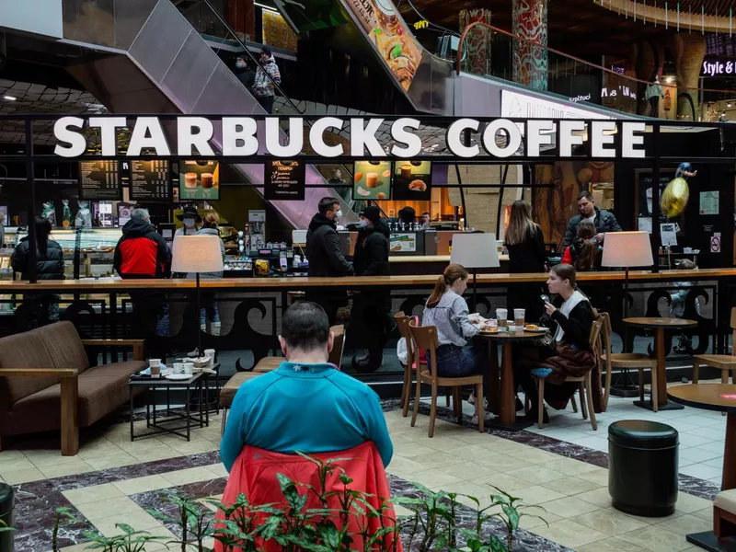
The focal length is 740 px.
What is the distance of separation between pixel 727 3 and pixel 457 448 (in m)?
16.2

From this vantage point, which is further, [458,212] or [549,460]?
[458,212]

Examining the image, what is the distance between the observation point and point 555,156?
841cm

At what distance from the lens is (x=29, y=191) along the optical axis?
25.5ft

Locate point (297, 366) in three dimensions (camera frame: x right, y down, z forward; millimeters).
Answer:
(-247, 318, 2600)

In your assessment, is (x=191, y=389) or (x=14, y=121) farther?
(x=14, y=121)

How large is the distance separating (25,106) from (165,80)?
6.98m

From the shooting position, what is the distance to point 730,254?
13430 millimetres

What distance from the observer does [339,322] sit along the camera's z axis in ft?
27.4

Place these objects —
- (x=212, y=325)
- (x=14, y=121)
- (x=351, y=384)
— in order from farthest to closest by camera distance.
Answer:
1. (x=14, y=121)
2. (x=212, y=325)
3. (x=351, y=384)

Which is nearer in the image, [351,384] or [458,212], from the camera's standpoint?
[351,384]

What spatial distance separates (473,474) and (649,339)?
623 cm

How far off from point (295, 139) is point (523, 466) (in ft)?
14.3

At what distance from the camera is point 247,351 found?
373 inches

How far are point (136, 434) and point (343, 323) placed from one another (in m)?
2.78

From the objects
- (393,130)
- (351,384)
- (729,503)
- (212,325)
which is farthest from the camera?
(212,325)

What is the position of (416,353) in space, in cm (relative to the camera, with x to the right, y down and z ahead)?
(43, 69, 661)

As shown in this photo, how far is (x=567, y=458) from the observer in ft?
18.4

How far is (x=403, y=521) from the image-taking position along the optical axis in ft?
8.09

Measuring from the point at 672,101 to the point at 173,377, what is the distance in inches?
502

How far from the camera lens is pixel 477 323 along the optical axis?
6.64m

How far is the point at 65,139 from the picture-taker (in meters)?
7.82

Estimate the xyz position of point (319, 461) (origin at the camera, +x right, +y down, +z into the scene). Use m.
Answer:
(-0.13, 0.51, 2.04)
